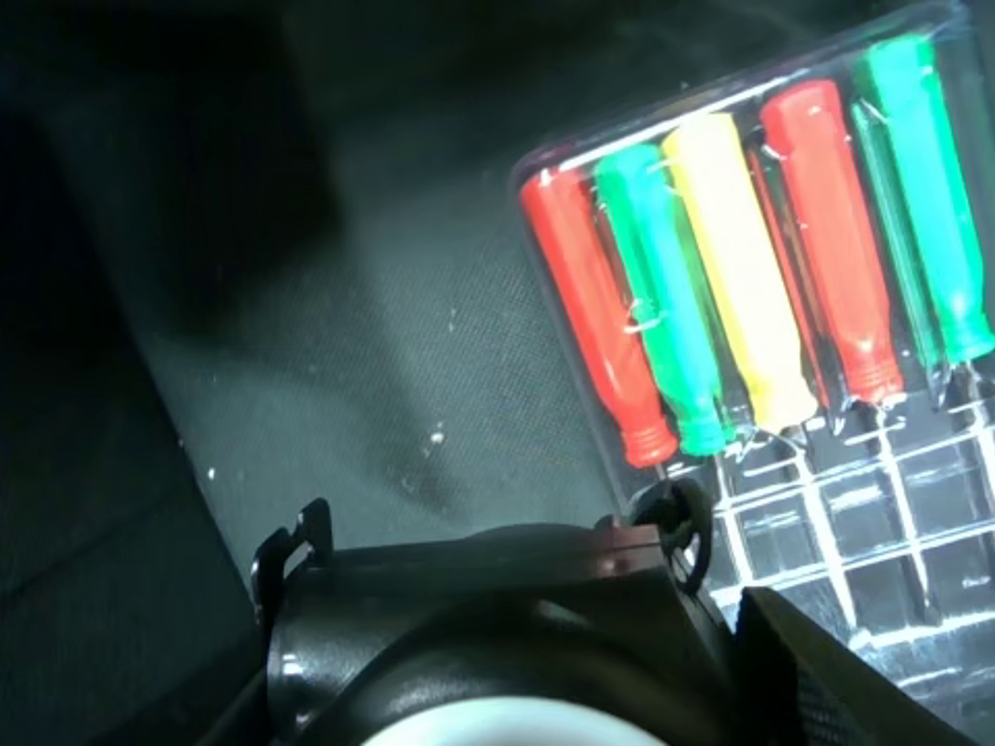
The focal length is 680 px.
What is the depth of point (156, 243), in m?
0.129
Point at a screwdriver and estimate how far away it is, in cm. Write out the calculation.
Location: (554, 195)
Opposite edges: (544, 170), (658, 463)
Apparent span = √((658 - 544)² + (463 - 170)²) = 314 px
True span ≈ 5.5 cm
Distance = focal length × true span / apparent span = 680 × 5.5 / 314 = 11.9 cm
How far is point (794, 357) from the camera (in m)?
0.115
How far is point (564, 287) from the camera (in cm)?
11.8
